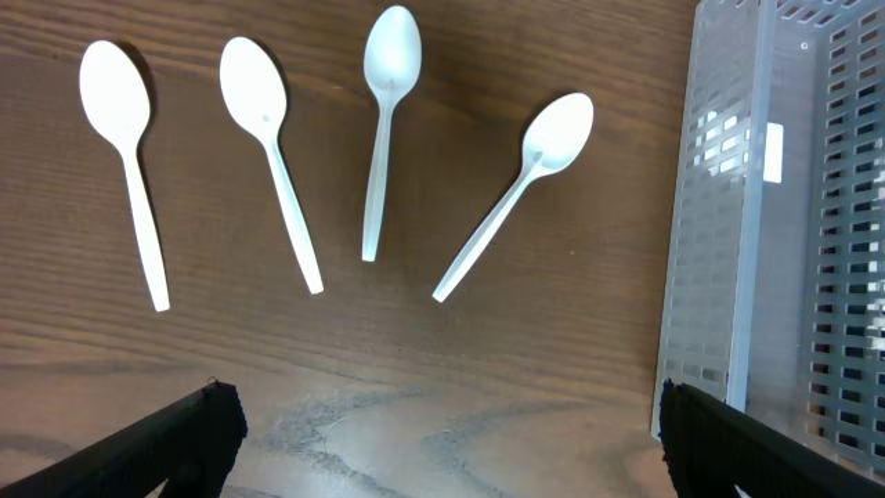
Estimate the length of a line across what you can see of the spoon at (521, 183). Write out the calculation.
Physical size: about 17.1 cm
Edges: (435, 298), (587, 96)
Apparent size = sqrt((587 - 435)^2 + (298 - 96)^2) = 253 px
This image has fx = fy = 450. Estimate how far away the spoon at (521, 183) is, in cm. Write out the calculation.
Distance = focal length * physical size / apparent size = 450 * 17.1 / 253 = 30.4 cm
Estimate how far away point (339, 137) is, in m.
0.298
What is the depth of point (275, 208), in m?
0.289
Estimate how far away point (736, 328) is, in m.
0.225
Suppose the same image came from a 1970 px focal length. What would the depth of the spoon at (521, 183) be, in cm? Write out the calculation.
Distance = focal length * physical size / apparent size = 1970 * 17.1 / 253 = 133.2 cm
